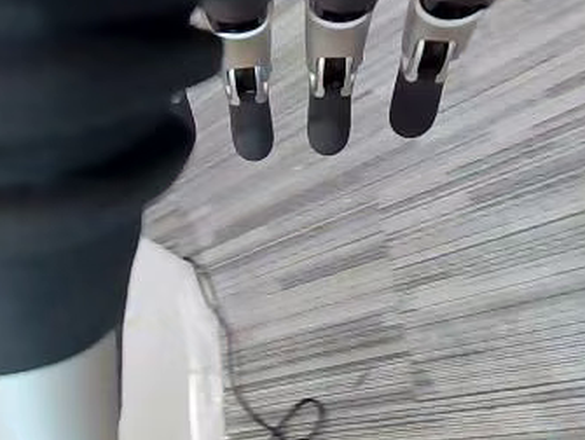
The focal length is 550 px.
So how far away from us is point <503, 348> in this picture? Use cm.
66.0 centimetres

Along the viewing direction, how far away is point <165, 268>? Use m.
0.896 metres

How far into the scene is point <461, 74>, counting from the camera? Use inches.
31.3 inches

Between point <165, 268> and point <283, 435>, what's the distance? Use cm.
32.6 centimetres

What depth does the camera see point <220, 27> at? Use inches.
5.7 inches

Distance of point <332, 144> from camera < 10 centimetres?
nope

